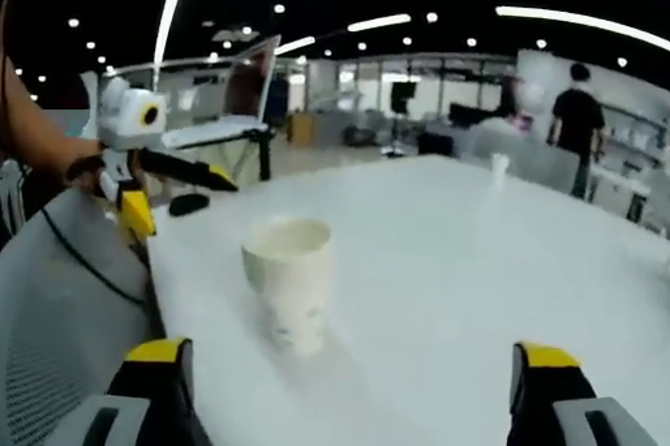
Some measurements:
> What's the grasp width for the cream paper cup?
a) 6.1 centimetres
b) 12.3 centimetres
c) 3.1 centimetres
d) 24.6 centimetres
a) 6.1 centimetres
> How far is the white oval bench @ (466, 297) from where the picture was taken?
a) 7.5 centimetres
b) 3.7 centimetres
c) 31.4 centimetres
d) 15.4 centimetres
c) 31.4 centimetres
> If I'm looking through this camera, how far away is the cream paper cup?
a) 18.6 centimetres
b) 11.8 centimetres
a) 18.6 centimetres
